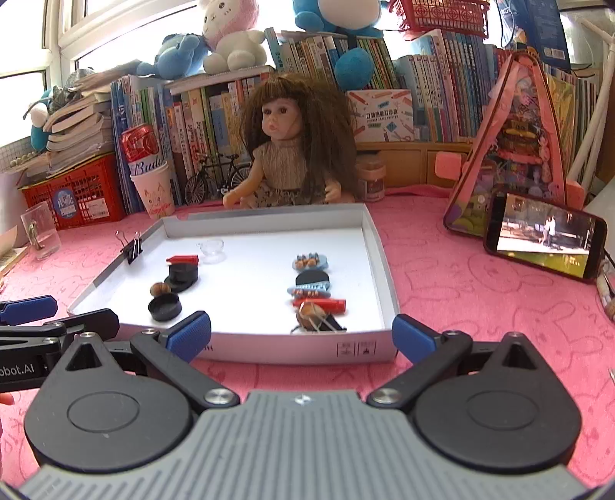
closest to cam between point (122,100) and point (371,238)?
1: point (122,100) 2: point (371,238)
2

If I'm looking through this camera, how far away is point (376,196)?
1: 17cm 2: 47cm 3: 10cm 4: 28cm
2

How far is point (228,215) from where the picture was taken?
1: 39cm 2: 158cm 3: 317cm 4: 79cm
1

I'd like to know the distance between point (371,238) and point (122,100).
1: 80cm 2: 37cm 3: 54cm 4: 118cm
3

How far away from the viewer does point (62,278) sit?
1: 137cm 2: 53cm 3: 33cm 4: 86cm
3

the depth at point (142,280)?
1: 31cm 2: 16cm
1

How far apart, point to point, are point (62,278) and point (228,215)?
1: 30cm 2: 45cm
1

